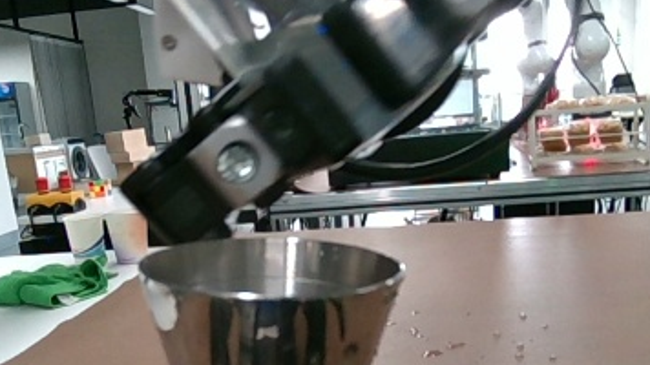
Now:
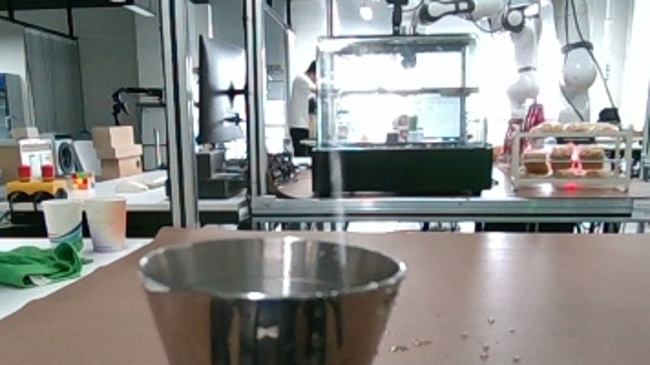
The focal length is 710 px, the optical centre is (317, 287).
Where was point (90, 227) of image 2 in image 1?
[112, 239]
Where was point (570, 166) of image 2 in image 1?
[588, 142]
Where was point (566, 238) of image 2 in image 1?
[590, 220]
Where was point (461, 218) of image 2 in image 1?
[479, 202]
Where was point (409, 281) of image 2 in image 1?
[436, 278]
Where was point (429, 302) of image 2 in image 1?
[458, 299]
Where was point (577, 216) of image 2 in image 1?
[598, 192]
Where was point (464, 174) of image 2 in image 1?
[481, 157]
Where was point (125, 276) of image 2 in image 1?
hidden
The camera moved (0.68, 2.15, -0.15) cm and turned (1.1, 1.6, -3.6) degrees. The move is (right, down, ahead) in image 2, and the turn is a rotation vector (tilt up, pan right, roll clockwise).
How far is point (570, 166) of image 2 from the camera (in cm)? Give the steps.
Same point in image 1: (588, 142)
Lens distortion: small
Corrected for the turn = (588, 142) rotated by (-1.1, -1.6, 3.6) degrees = (573, 174)
Shift in y = 174 - 166 = 8 px, too small to triangulate
Depth by eye ≈ 204.9 cm
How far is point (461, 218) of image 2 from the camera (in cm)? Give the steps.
Same point in image 1: (479, 202)
Lens distortion: small
Corrected for the turn = (479, 202) rotated by (-1.1, -1.6, 3.6) degrees = (463, 226)
Shift in y = 226 - 218 = 8 px, too small to triangulate
Depth by eye ≈ 182.4 cm
